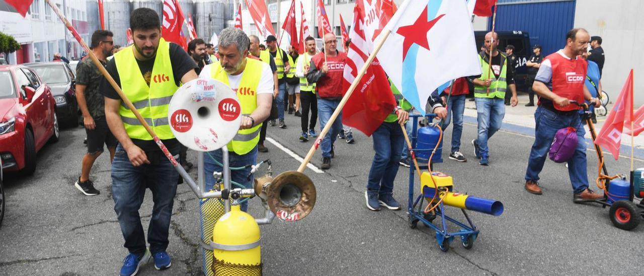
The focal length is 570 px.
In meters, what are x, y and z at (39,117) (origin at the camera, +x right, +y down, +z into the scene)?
(-4.19, -0.30, 8.45)

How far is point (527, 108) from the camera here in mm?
15977

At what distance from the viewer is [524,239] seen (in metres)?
4.98

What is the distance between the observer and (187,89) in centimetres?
295

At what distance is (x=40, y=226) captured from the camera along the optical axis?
5.32 meters

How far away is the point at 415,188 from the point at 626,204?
7.38ft

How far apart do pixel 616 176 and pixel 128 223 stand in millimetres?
4719

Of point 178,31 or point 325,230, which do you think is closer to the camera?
point 325,230

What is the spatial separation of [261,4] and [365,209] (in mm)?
8129

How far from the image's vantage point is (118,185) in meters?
3.91

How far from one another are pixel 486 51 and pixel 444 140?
2.38 m

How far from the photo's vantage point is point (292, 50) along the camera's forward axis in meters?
16.3

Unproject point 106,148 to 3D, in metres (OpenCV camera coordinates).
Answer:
(-3.73, 0.19, 9.86)

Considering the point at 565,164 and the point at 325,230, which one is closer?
the point at 325,230

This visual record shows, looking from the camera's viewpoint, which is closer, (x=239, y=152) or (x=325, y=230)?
(x=239, y=152)

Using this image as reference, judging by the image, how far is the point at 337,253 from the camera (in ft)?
15.2

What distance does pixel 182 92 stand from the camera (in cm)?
295

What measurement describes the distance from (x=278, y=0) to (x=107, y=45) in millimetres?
12264

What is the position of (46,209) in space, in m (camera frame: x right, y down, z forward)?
(-2.86, 0.74, 5.91)

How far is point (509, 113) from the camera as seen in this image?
14.8 meters

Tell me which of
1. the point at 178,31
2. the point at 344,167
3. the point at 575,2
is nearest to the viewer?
the point at 344,167

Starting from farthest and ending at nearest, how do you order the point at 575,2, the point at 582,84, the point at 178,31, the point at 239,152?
the point at 575,2 → the point at 178,31 → the point at 582,84 → the point at 239,152

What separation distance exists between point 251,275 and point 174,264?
5.19 feet
